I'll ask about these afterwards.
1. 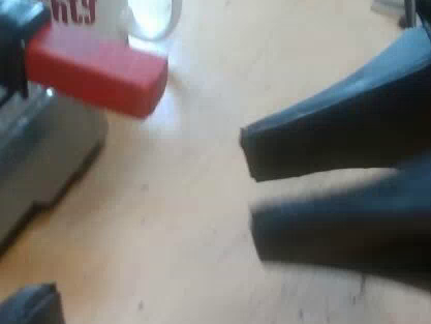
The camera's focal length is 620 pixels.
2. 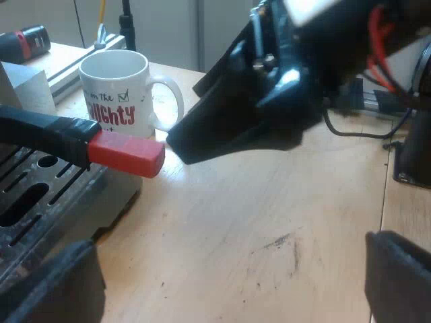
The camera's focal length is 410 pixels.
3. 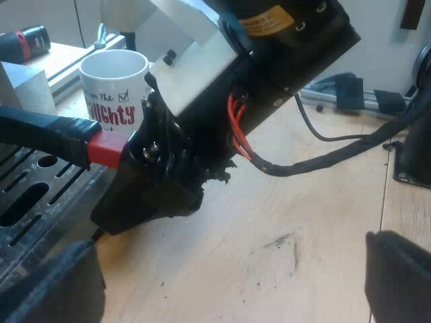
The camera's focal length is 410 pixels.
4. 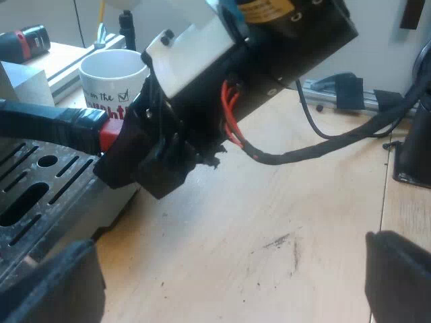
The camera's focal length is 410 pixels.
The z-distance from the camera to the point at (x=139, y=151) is 27.4 centimeters.
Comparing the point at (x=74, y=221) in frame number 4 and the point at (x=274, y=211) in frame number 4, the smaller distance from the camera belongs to the point at (x=74, y=221) in frame number 4.
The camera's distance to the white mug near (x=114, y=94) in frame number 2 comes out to 46.6 centimeters.
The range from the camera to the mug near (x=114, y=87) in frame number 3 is 46.0 centimeters.
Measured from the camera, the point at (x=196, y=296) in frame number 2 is 35.1 centimeters away.
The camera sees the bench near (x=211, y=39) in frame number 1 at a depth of 50.7 centimeters.
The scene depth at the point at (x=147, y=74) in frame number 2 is 48.2 centimeters.
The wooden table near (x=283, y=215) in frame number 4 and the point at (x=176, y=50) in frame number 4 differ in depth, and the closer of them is the point at (x=176, y=50) in frame number 4.
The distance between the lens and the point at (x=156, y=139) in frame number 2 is 53.2 centimeters.
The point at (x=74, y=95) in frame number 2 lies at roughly 60.3 centimeters from the camera.
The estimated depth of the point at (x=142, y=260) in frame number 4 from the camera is 37.9 centimeters.
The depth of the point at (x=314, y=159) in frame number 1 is 23.2 centimeters.
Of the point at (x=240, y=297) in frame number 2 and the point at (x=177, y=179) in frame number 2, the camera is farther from the point at (x=177, y=179) in frame number 2.
